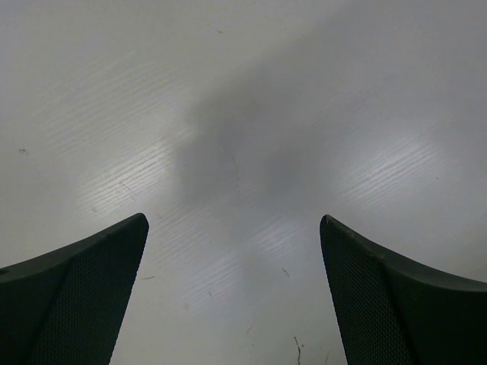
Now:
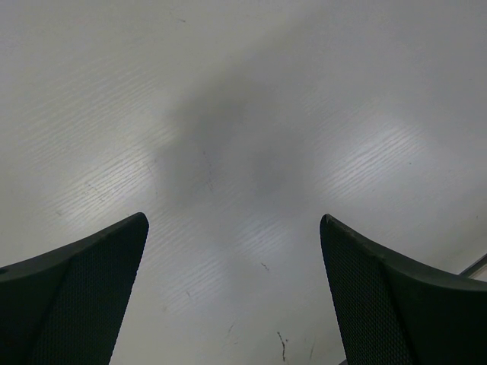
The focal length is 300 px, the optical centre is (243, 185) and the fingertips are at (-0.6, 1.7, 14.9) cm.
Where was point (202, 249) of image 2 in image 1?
[226, 251]
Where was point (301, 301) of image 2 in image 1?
[319, 308]
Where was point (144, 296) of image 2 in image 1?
[168, 293]
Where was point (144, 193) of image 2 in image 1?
[174, 194]
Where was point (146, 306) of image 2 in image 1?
[170, 303]
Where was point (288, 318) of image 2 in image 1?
[306, 325]
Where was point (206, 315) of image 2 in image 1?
[226, 316]
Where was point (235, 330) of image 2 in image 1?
[253, 332]
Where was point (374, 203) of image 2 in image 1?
[398, 216]
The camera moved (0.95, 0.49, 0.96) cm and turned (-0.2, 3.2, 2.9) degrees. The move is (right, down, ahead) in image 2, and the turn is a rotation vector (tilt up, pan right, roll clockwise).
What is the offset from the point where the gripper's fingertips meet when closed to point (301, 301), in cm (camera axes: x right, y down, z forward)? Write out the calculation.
Match in image 1: (319, 308)
Lens distortion: small
Without the rotation = (319, 308) rotated by (0.2, -3.2, -2.9) degrees = (307, 302)
Parallax in x = 307 - 301 = 6 px, too small to triangulate
Estimated depth ≈ 33.5 cm
Right of the camera = (x - centre x) · depth / focal length = (301 - 243) · 33.5 / 300 = 6.5 cm
Down from the camera = (y - centre y) · depth / focal length = (301 - 185) · 33.5 / 300 = 13.0 cm
From the fingertips = (right, down, depth) - fingertips = (6.5, 13.0, 33.5) - (-0.6, 1.7, 14.9) = (7.1, 11.3, 18.6) cm
Is that point where the fingertips would close? no
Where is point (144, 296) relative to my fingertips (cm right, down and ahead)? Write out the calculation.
Match in image 1: (168, 293)
Lens distortion: small
Without the rotation = (168, 293) rotated by (0.2, -3.2, -2.9) degrees = (156, 298)
Parallax in x = 156 - 144 = 12 px
Pixels from centre = 156 - 243 = -87 px
Depth = (focal length · move right - pixels from centre · move ahead) / parallax = (300 · 0.95 - (-87) · 0.96) / 12 = (285 - (-83.52)) / 12 = 368.52 / 12 = 30.7 cm
Right of the camera ≈ -10.3 cm
Down from the camera ≈ 11.5 cm
From the fingertips = (right, down, depth) - fingertips = (-10.3, 11.5, 30.7) - (-0.6, 1.7, 14.9) = (-9.7, 9.8, 15.8) cm
Is that point where the fingertips would close? no
